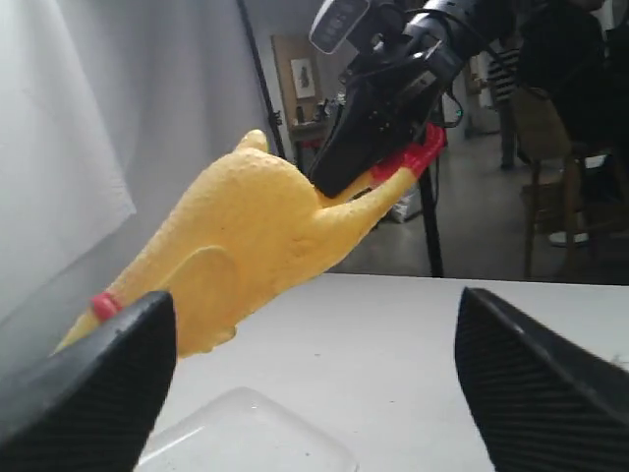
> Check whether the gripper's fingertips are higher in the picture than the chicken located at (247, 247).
No
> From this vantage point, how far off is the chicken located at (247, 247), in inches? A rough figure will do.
10 inches
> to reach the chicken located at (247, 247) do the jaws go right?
No
